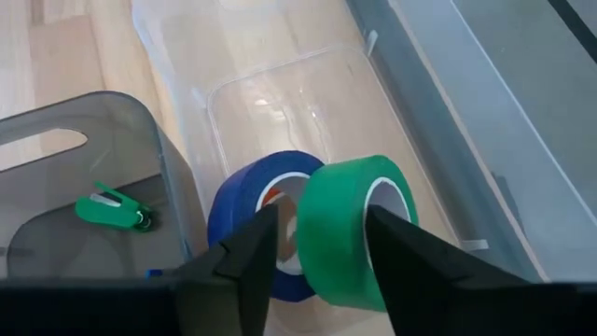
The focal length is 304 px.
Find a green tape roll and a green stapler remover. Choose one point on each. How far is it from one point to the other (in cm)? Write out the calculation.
Green tape roll: at (347, 233), depth ≈ 10.1 cm
Green stapler remover: at (115, 207), depth ≈ 17.1 cm
Gap across the image ≈ 12.0 cm
Depth gap = 17.1 - 10.1 = 7.0 cm
Total distance = sqrt(gap across the image^2 + depth gap^2) = sqrt(12.0^2 + 7.0^2) = 13.9 cm
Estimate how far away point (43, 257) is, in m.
0.181
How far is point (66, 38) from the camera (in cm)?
22.8
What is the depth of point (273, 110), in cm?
20.9
